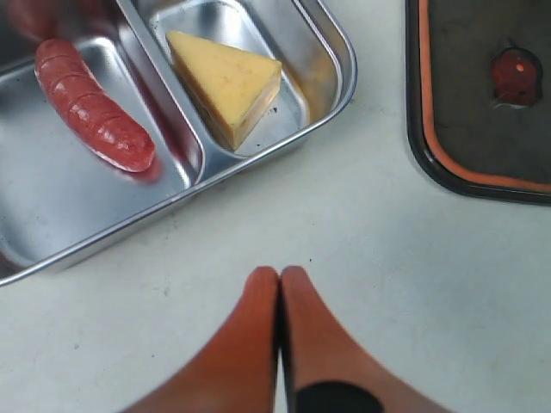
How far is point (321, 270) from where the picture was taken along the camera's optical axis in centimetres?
24.2

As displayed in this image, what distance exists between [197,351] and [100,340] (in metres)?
0.050

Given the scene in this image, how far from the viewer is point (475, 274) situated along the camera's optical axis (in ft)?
0.823

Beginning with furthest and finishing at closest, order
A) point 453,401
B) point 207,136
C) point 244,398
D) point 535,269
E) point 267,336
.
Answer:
point 535,269
point 453,401
point 207,136
point 267,336
point 244,398

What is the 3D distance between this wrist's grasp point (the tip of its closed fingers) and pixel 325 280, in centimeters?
12.6

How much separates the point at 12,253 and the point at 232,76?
0.495 ft

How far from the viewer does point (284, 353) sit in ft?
0.332

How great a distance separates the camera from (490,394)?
23.1 centimetres

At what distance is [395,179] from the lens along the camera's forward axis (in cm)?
26.5

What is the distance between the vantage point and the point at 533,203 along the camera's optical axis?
0.873ft

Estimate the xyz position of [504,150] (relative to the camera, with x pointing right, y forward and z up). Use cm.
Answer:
(14.7, 27.3, 2.4)

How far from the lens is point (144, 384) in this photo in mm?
216

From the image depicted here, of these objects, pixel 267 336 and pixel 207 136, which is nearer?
pixel 267 336

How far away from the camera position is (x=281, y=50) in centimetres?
27.3

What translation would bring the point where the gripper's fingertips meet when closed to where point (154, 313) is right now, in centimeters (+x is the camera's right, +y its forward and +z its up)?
(-6.5, 10.7, -3.5)

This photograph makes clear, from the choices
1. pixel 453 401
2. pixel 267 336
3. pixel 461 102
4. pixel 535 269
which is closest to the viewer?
pixel 267 336

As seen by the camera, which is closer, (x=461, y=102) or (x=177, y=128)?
(x=177, y=128)

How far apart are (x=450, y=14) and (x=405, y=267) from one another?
7.30 inches

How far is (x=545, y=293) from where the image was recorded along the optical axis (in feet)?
0.826

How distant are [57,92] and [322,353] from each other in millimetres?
214

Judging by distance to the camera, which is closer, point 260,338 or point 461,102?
point 260,338

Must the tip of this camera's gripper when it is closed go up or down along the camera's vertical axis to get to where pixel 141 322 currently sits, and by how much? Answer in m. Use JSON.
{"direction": "down", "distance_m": 0.039}

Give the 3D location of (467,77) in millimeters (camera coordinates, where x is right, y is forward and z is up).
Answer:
(131, 289, 74)

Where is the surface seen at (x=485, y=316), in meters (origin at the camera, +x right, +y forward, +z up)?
(0.120, 0.244, -0.073)

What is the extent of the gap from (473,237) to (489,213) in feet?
0.063

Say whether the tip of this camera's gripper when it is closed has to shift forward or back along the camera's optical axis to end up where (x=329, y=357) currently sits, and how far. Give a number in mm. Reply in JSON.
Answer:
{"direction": "back", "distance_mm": 46}

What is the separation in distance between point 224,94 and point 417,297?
15.8cm
